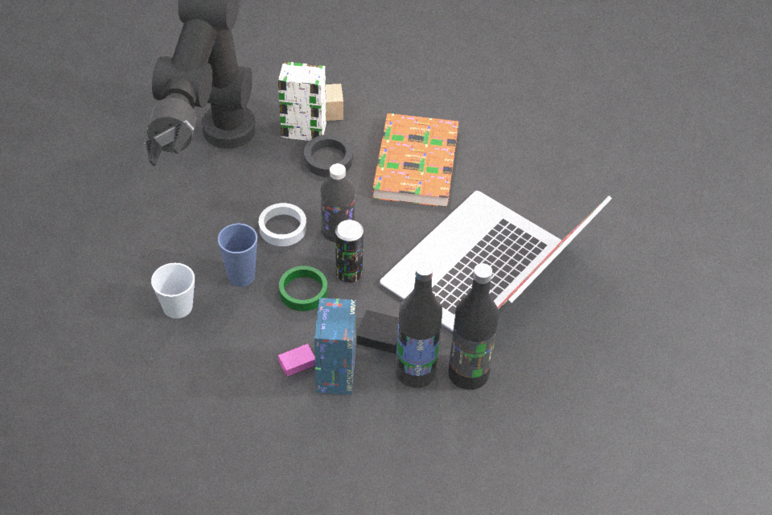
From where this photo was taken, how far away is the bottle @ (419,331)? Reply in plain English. The range from the camera to the bottle @ (419,331) is 207 cm.
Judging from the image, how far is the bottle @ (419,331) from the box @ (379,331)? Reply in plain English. The distance of the bottle @ (419,331) from the box @ (379,331) is about 19 cm.
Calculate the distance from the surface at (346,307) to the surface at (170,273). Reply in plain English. A string stretched from the surface at (346,307) to the surface at (170,273) would measure 39 cm.
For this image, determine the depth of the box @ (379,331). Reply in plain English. Looking through the camera, the box @ (379,331) is about 224 cm away.
